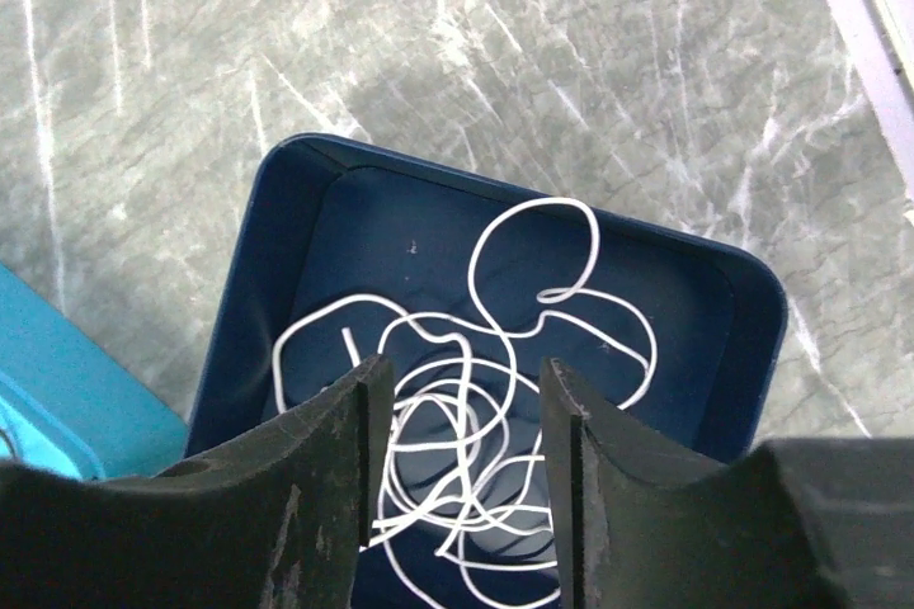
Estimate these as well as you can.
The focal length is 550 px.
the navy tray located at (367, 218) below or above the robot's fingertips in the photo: above
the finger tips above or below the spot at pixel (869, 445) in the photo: above
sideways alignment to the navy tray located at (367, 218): left by 0.048 meters
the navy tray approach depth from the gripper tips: 0.104 meters
